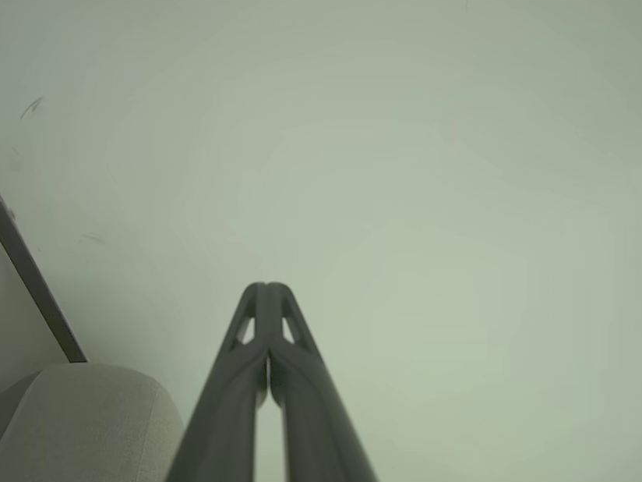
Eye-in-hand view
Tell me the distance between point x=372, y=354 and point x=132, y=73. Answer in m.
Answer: Straight line: 0.700m.
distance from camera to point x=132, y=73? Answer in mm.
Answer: Maybe 601mm.
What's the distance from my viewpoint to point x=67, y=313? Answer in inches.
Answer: Approximately 30.1in.
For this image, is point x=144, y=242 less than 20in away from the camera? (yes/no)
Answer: no
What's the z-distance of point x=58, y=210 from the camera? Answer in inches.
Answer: The camera is 26.3in from point x=58, y=210.
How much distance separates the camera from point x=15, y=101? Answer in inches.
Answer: 22.7in or so.
